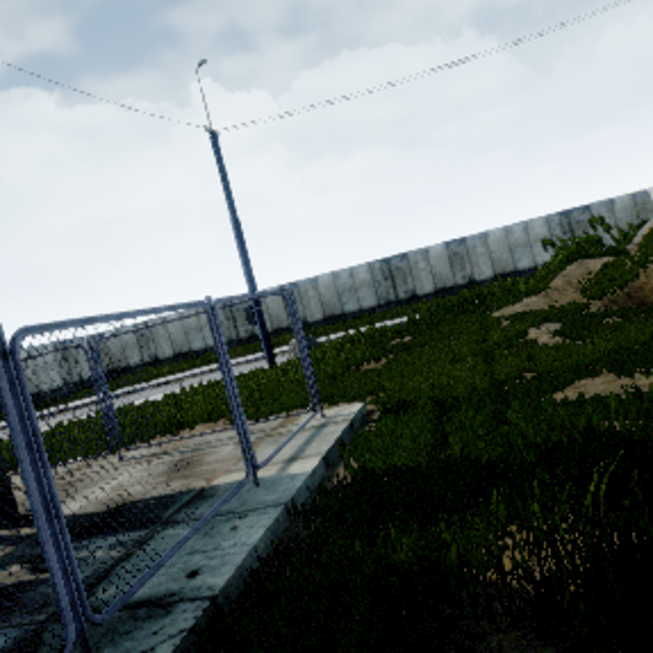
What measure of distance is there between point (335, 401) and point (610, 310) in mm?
6155

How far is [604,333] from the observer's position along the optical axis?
482 inches

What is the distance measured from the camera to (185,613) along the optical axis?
4936 mm

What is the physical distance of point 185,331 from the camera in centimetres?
4961

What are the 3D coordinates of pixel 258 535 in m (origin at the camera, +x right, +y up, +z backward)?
(-0.61, -1.86, -6.31)

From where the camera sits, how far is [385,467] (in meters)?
7.86

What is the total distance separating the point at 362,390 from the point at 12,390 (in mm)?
9399

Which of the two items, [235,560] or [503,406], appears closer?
[235,560]

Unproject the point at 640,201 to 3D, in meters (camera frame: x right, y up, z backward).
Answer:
(18.10, 7.09, -43.45)

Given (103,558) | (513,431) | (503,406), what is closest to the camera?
(103,558)

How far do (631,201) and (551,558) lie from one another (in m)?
43.2

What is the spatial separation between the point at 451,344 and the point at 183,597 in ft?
34.1

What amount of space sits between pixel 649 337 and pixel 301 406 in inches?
234

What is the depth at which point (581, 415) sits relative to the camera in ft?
25.6

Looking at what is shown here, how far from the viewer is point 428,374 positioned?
12935 millimetres

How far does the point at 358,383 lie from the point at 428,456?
6440 millimetres

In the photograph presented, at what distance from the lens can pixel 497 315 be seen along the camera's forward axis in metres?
16.6

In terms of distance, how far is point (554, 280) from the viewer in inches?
680

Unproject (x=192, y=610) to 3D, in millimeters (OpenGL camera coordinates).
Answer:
(-941, -1992, -4950)

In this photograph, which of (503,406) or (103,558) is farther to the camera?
(503,406)

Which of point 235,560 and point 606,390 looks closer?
point 235,560

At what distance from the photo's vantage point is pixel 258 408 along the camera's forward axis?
13.6 m

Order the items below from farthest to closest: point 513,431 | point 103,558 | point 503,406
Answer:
point 503,406, point 513,431, point 103,558
